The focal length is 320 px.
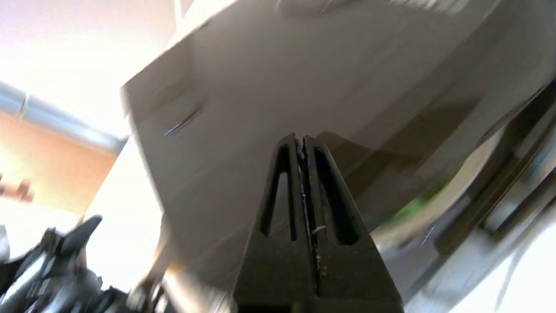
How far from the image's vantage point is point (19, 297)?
0.49 meters

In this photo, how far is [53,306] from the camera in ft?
1.65

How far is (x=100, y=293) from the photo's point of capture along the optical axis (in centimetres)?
54.6

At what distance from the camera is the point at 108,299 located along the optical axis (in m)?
0.55

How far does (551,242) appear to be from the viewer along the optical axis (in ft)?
0.95

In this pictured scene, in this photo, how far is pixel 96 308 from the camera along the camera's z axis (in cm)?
53.1

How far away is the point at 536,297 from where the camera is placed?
28.8 cm

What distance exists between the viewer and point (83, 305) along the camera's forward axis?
1.709 ft
